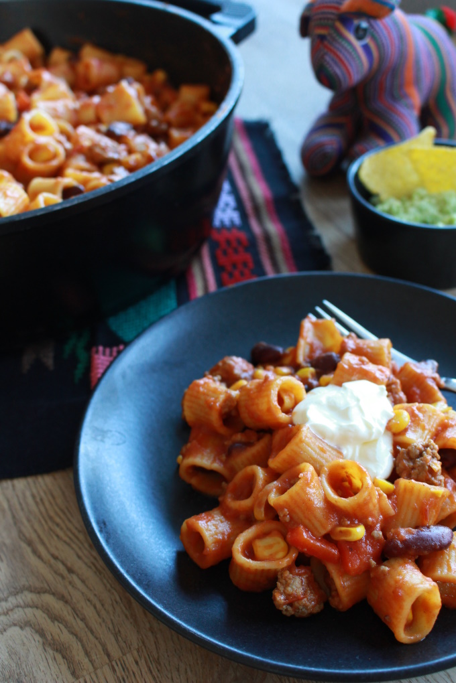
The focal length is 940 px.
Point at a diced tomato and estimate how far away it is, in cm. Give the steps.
Location: (361, 552)
Endpoints: (343, 567), (381, 535)
Apparent span = √((381 - 343)² + (567 - 535)²) = 50 px
Physical span ≈ 2.1 cm
Depth = focal length × physical span / apparent span = 940 × 2.1 / 50 = 39.5 cm
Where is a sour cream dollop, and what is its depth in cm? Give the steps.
Location: (352, 422)
Endpoints: (312, 390), (392, 458)
Apparent span = √((392 - 312)² + (458 - 390)²) = 105 px
Physical span ≈ 4.9 cm
Depth = focal length × physical span / apparent span = 940 × 4.9 / 105 = 43.9 cm
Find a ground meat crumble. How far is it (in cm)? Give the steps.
Location: (298, 592)
Endpoints: (277, 578), (320, 610)
Apparent span = √((320 - 277)² + (610 - 578)²) = 54 px
Physical span ≈ 2.3 cm
Depth = focal length × physical span / apparent span = 940 × 2.3 / 54 = 40.0 cm
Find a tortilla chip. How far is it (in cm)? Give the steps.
Location: (396, 167)
Endpoints: (369, 190), (436, 132)
Apparent span = √((436 - 369)² + (190 - 132)²) = 89 px
Physical span ≈ 5.9 cm
Depth = focal length × physical span / apparent span = 940 × 5.9 / 89 = 62.3 cm
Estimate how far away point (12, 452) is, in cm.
51.1
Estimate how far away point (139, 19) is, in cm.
67.5
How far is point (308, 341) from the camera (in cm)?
49.4
